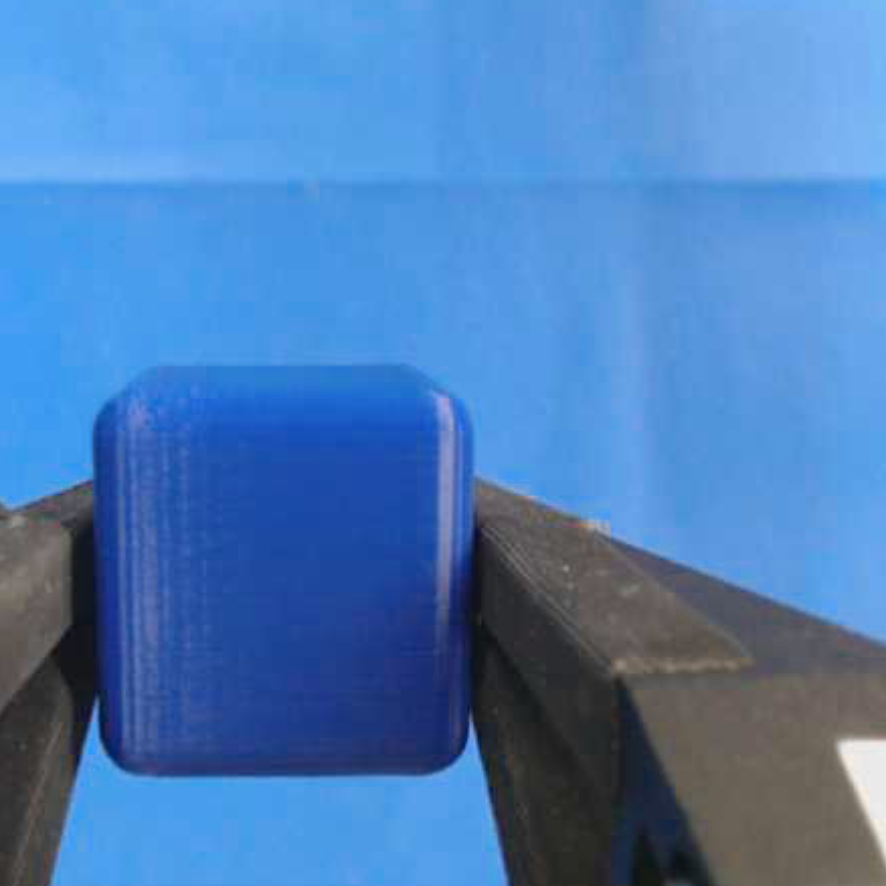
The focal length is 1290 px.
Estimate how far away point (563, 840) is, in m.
0.121
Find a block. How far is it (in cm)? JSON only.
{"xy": [284, 508], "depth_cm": 12.9}
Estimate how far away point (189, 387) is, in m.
0.129
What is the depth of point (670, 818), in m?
0.086
